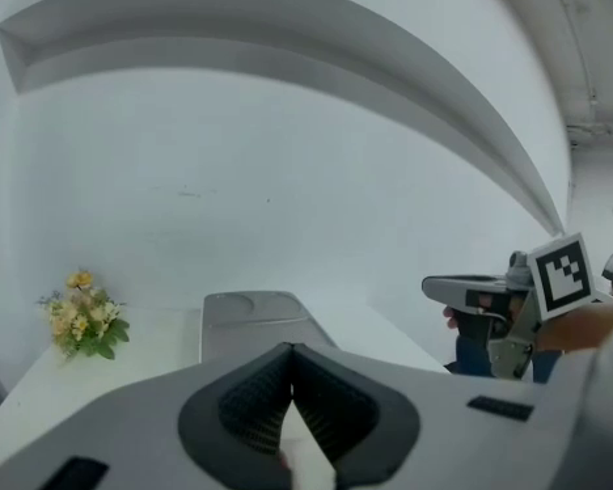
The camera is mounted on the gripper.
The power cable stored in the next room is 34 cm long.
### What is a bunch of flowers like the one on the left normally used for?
Decoration

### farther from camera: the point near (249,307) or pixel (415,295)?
pixel (415,295)

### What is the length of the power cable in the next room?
34 cm

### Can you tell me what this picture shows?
A wide-angle view past dark gripper fingers shows a white surface with a bunch of yellow and cream flowers, a grey tray-like object, and a hand holding another gripper device with a black-and-white square marker.

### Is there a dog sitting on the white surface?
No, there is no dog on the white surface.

